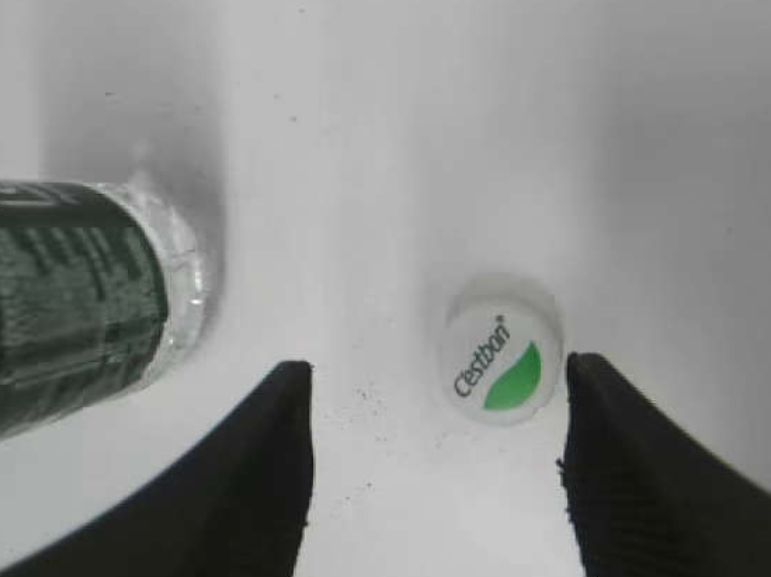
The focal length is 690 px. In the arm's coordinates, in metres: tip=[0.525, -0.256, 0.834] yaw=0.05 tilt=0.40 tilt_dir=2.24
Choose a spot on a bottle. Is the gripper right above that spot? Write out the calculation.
Bottle: pixel (103, 288)
Going straight down, the gripper lands at: (482, 352)
Offset right in the image ≈ -0.077 m
Offset up in the image ≈ 0.018 m
Image right, in the arm's axes = (cos(yaw), sin(yaw)) = (cos(0.05), sin(0.05)) = (0.999, 0.050)
Image up, in the arm's axes = (-sin(yaw), cos(yaw)) = (-0.050, 0.999)
Move = offset right × image right + offset up × image up = -0.077 × (0.999, 0.050) + 0.018 × (-0.050, 0.999) = (-0.078, 0.014) m
New position = tip + move = (0.525, -0.256) + (-0.078, 0.014) = (0.447, -0.242) m
Length of the move = √((-0.078)² + 0.014²) = 0.079 m
Lined up (within 0.02 m)? 0.079 ≥ 0.02, so no
